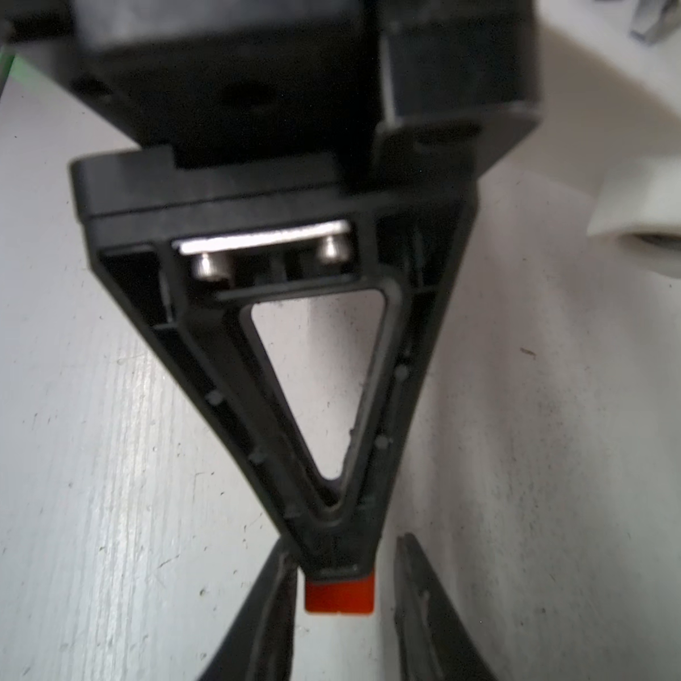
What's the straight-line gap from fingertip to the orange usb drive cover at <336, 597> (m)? 0.009
